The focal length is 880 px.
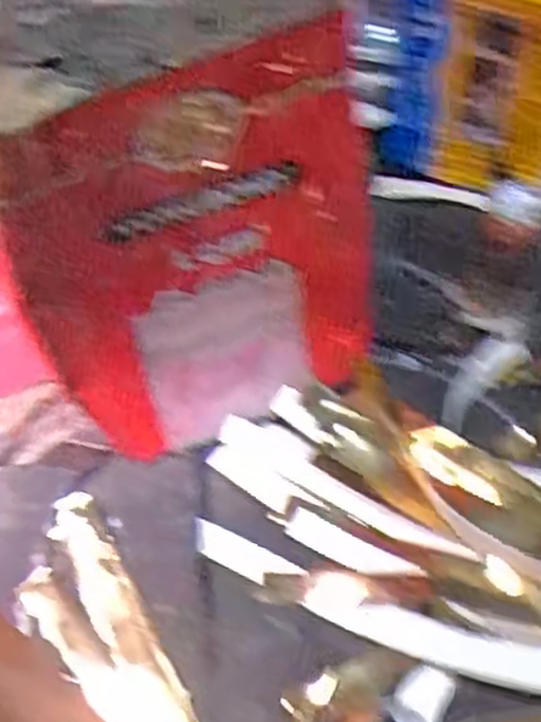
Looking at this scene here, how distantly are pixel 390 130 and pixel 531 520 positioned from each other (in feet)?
1.50

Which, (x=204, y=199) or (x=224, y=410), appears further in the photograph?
(x=224, y=410)

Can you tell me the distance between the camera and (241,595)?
0.68 metres

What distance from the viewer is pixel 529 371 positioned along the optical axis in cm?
74.9

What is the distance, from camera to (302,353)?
74.7 cm

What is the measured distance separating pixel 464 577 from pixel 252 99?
0.37 meters

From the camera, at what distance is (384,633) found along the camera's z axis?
63.7 cm

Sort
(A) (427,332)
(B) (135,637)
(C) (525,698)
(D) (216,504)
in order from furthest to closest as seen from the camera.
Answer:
(A) (427,332), (D) (216,504), (B) (135,637), (C) (525,698)

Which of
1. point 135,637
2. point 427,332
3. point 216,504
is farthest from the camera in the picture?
point 427,332

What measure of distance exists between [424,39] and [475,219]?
184mm

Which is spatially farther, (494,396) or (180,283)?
(494,396)

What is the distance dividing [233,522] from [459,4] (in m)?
0.51

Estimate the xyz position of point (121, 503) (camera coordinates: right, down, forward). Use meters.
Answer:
(-0.124, 0.119, 0.728)

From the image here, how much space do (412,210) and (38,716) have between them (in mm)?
685

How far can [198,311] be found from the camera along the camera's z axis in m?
0.67

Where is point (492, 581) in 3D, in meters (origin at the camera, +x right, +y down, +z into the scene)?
(0.163, 0.162, 0.629)

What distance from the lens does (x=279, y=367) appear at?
0.73 metres

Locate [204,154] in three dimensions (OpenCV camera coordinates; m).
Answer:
(-0.042, -0.131, 0.567)

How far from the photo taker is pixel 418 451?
2.324 ft

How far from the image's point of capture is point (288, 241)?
0.66m

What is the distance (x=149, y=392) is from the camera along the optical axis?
2.346 ft

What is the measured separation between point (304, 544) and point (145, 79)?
37.0 cm

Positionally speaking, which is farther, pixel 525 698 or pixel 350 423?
pixel 350 423
